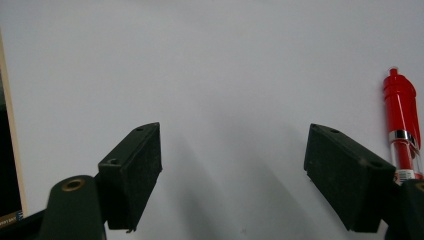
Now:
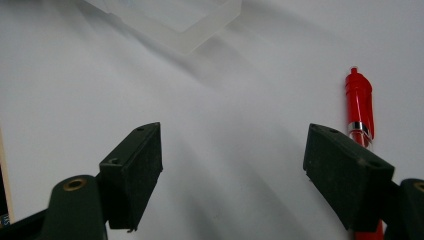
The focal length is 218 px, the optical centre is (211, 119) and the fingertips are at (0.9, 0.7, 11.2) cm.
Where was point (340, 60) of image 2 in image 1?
[376, 60]
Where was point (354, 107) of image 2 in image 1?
[396, 113]
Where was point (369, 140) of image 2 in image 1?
[416, 151]
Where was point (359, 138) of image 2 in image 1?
[403, 148]
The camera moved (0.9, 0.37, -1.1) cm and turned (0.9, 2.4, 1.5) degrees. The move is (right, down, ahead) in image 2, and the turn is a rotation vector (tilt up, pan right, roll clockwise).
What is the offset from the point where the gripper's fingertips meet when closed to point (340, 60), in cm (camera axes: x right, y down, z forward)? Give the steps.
Match in image 1: (376, 60)
Lens distortion: small
With the camera's turn undone = (376, 60) rotated by (-0.9, -2.4, -1.5) degrees = (360, 61)
Disparity in x = 360 − 340 = 20 px
Pixels from centre = 360 − 211 = 149 px
Depth = (focal length × move right − pixels from centre × move ahead) ÷ disparity = (218 × 0.9 − 149 × (-1.1)) ÷ 20 = (196.2 − (-163.9)) ÷ 20 = 360.1 ÷ 20 = 18.0 cm
Right of the camera = (x − centre x) × depth ÷ focal length = (340 − 211) × 18.0 ÷ 218 = 10.7 cm
Down from the camera = (y − centre y) × depth ÷ focal length = (60 − 119) × 18.0 ÷ 218 = -4.9 cm
Offset = (right, down, depth) − fingertips = (10.7, -4.9, 18.0) − (0.9, 0.7, 11.2) = (9.8, -5.6, 6.8) cm
Would closing now pinch that exact spot? no
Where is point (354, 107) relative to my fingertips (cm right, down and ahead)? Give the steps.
Match in image 1: (396, 113)
Lens distortion: small
With the camera's turn undone = (396, 113) rotated by (-0.9, -2.4, -1.5) degrees = (381, 112)
Disparity in x = 381 − 354 = 27 px
Pixels from centre = 381 − 211 = 170 px
Depth = (focal length × move right − pixels from centre × move ahead) ÷ disparity = (218 × 0.9 − 170 × (-1.1)) ÷ 27 = (196.2 − (-187)) ÷ 27 = 383.2 ÷ 27 = 14.2 cm
Right of the camera = (x − centre x) × depth ÷ focal length = (354 − 211) × 14.2 ÷ 218 = 9.3 cm
Down from the camera = (y − centre y) × depth ÷ focal length = (107 − 119) × 14.2 ÷ 218 = -0.8 cm
Offset = (right, down, depth) − fingertips = (9.3, -0.8, 14.2) − (0.9, 0.7, 11.2) = (8.4, -1.5, 3.0) cm
Would closing now pinch that exact spot? no
